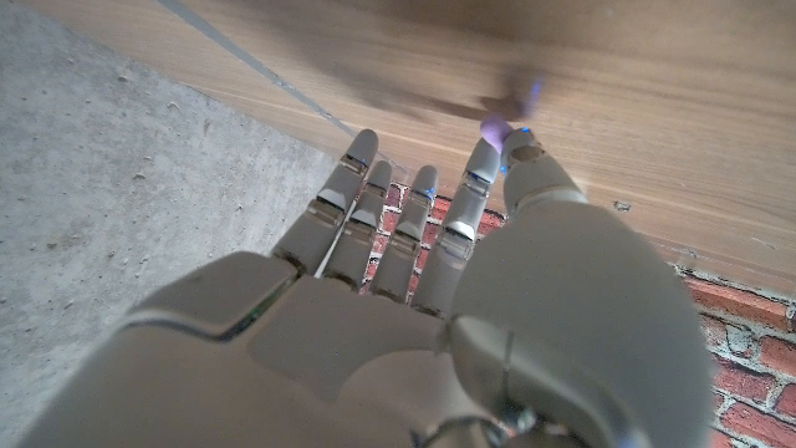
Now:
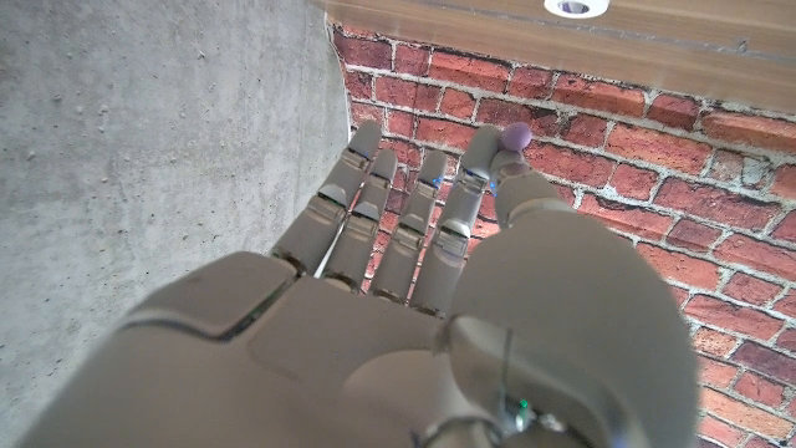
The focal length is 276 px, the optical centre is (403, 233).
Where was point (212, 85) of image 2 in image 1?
[242, 228]
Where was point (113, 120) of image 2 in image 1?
[150, 266]
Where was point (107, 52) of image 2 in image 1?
[164, 215]
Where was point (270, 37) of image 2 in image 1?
[299, 187]
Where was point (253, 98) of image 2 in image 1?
[275, 235]
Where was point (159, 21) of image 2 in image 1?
[213, 188]
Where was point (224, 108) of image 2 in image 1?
[247, 245]
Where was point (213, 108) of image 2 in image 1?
[238, 247]
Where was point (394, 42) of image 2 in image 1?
[403, 188]
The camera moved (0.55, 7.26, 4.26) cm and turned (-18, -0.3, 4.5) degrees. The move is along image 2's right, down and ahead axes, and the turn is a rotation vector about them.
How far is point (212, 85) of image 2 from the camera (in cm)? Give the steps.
Same point in image 1: (242, 228)
Lens distortion: small, but non-square pixels can throw off triangulation
Depth ≈ 41.8 cm
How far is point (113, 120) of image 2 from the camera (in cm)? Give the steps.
Same point in image 1: (150, 266)
Lens distortion: small, but non-square pixels can throw off triangulation
Depth ≈ 32.1 cm
